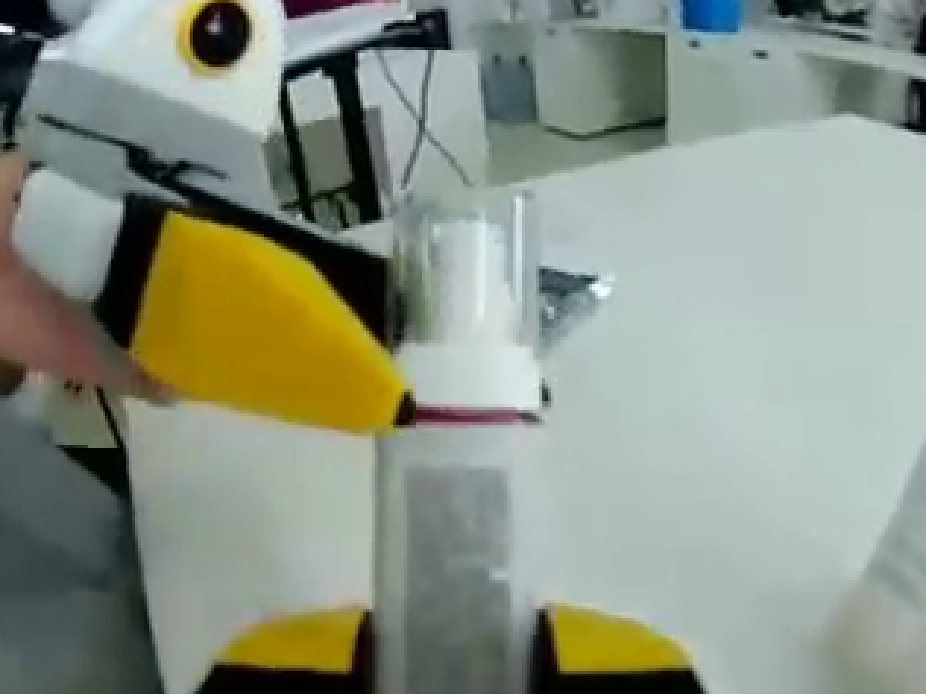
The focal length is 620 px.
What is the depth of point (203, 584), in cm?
23.6
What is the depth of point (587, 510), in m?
0.252
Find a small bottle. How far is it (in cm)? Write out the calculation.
Position in the image: (458, 487)
Opposite edges: (378, 510), (536, 513)
Span in the image = sqrt((536 - 378)^2 + (513 - 510)^2) = 158 px
Real span: about 2.7 cm
Depth = focal length * real span / span in the image = 620 * 2.7 / 158 = 10.6 cm
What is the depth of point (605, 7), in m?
3.230
